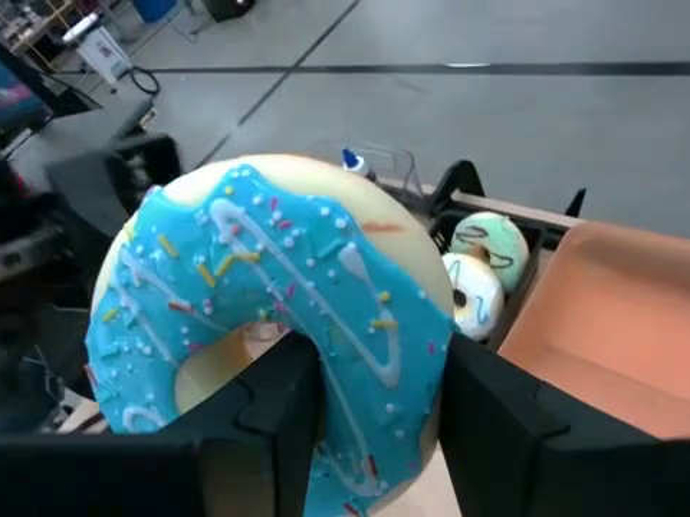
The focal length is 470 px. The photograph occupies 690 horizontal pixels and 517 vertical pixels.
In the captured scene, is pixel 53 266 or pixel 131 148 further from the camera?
pixel 131 148

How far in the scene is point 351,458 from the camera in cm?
9.0

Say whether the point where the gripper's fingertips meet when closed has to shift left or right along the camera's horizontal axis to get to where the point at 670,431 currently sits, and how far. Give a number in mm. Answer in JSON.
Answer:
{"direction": "right", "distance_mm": 229}

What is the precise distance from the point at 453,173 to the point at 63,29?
16.691 ft

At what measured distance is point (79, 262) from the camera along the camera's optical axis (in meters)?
0.17

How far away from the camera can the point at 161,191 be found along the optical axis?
9.3 cm

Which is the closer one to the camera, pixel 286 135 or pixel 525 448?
pixel 525 448

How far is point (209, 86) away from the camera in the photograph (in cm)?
377.2

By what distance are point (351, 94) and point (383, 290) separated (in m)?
2.77

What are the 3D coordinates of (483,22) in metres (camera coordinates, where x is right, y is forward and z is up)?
(0.737, 2.511, 1.261)

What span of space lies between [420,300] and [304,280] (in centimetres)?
2.1

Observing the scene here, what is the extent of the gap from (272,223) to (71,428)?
0.70 meters

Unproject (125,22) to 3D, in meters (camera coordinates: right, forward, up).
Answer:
(-2.311, 4.829, 2.493)

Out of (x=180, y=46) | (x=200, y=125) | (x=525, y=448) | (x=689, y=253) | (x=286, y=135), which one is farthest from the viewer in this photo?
(x=180, y=46)

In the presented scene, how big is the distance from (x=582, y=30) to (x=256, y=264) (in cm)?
247.8

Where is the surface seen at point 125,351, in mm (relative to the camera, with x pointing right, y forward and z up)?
(-45, 94, -19)

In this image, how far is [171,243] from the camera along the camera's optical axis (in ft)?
0.29

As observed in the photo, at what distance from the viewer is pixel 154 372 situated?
9.3 centimetres

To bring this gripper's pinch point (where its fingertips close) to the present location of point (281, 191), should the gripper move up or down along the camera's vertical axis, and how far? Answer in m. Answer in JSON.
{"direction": "up", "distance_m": 0.031}

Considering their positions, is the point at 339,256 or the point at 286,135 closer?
the point at 339,256

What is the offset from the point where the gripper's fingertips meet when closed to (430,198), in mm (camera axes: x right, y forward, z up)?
(94, 449, 90)

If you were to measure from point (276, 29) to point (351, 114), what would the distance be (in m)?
1.84

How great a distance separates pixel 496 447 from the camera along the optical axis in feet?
0.23

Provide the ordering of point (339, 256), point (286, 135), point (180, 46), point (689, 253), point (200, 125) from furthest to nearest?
point (180, 46) → point (200, 125) → point (286, 135) → point (689, 253) → point (339, 256)

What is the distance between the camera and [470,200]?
552mm

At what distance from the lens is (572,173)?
163.1 centimetres

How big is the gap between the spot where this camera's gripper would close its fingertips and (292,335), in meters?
0.02
